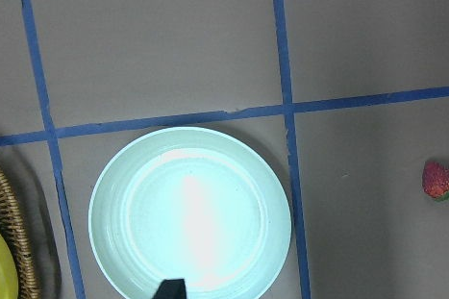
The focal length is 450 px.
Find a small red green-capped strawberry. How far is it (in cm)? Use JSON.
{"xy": [437, 177], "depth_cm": 43.4}
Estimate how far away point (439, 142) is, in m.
0.45
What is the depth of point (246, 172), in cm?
44.3
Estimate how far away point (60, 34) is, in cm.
43.1
